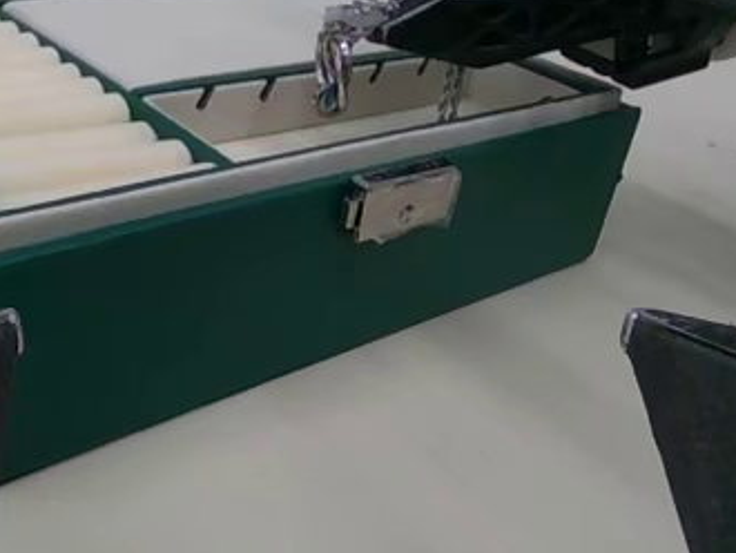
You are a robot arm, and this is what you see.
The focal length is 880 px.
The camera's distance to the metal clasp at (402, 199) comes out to 0.225 m.
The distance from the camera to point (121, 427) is 0.199 m.
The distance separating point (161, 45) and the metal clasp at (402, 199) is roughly 0.104 m.
